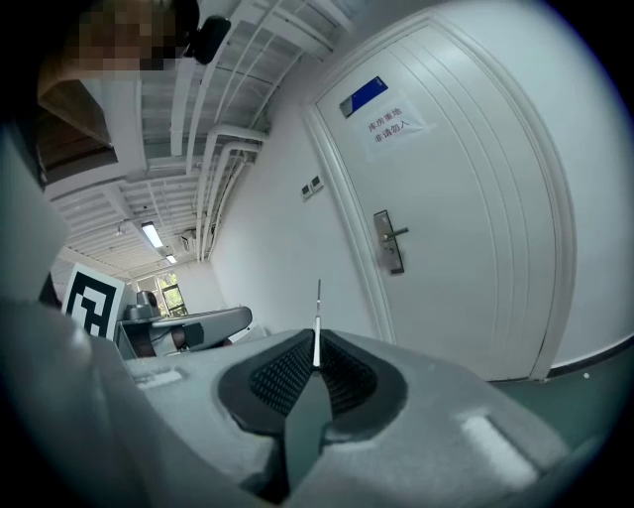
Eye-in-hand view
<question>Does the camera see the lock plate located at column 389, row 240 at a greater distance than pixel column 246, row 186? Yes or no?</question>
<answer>No</answer>
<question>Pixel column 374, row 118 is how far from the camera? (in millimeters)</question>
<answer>About 589 mm</answer>
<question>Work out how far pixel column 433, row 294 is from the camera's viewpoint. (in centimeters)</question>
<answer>About 62.8 cm</answer>
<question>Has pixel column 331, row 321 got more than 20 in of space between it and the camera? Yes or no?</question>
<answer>Yes</answer>
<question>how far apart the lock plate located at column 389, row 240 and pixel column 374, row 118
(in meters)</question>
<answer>About 0.649 m</answer>
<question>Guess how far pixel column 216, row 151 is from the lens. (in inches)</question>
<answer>About 43.8 in</answer>
